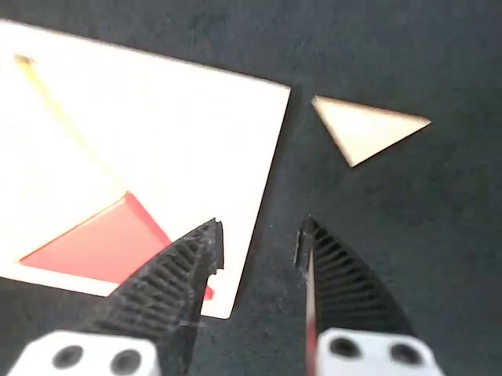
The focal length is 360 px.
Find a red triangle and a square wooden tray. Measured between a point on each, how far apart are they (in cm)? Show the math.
Red triangle: at (101, 247), depth ≈ 17.3 cm
Square wooden tray: at (157, 118), depth ≈ 15.3 cm
Offset across the image ≈ 6.7 cm
Depth offset = 17.3 − 15.3 = 2.0 cm
Total distance = √(offset across the image² + depth offset²) = √(6.7² + 2.0²) = 7.0 cm
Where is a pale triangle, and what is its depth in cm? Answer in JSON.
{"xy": [368, 124], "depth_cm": 14.7}
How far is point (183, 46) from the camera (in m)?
0.144
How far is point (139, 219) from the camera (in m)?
0.167
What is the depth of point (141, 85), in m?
0.148
